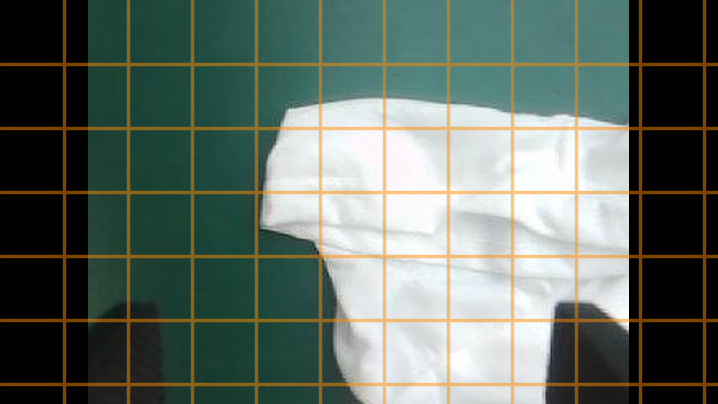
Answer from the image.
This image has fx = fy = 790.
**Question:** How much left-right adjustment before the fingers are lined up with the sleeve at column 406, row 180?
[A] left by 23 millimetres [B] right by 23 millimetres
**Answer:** [B] right by 23 millimetres

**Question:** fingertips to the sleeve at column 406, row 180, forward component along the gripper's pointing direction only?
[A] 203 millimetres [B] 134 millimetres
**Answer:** [A] 203 millimetres

